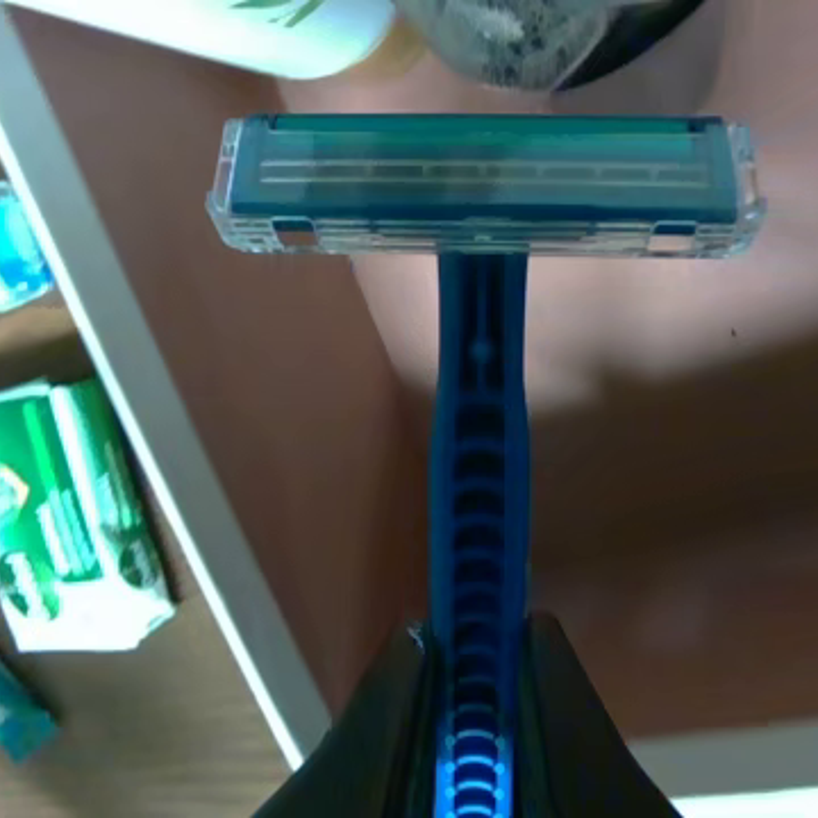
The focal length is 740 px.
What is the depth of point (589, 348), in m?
0.185
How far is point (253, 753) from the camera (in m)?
0.265
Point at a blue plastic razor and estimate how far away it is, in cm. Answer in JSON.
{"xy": [489, 192], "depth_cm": 5.9}
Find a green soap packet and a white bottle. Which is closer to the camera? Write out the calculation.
Green soap packet: at (30, 441), depth ~ 22.1 cm
White bottle: at (287, 37), depth ~ 12.2 cm
Comparison: 12.2 < 22.1
Answer: white bottle
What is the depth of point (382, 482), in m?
0.179
